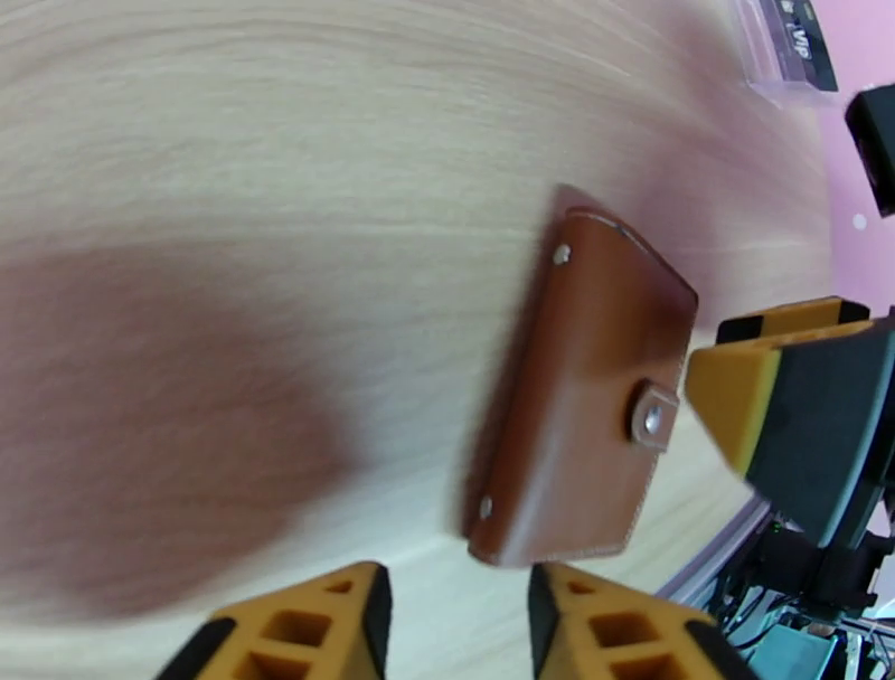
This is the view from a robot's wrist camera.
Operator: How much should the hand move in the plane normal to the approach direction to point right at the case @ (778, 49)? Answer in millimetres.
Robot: right: 238 millimetres and up: 180 millimetres
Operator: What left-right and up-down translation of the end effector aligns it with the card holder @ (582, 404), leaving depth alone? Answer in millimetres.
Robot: right: 35 millimetres and up: 11 millimetres
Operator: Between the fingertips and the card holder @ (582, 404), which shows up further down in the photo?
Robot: the fingertips
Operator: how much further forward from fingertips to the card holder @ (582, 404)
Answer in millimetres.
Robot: about 51 millimetres
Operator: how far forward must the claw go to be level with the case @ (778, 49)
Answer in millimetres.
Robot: about 235 millimetres
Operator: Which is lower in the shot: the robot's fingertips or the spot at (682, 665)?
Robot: the spot at (682, 665)
